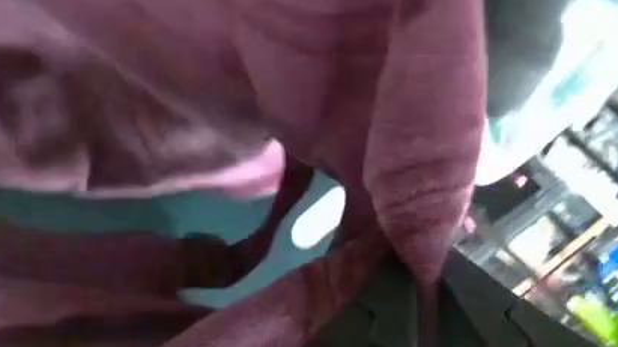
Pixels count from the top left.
In this picture, how far from the camera is the spot at pixel (539, 171)? Spell it out.
Answer: three hundred centimetres
The spot at pixel (614, 211) — depth? Spell it out.
Answer: three hundred nine centimetres
distance the spot at pixel (406, 251) and the spot at pixel (539, 171)
Spell it out.
Answer: three hundred twenty-six centimetres
At what distance from the camera does the spot at pixel (612, 143) appear? Spell it out.
Answer: three hundred thirty centimetres
Which has the lower depth value, the spot at pixel (406, 251) or the spot at pixel (474, 317)?
Answer: the spot at pixel (474, 317)
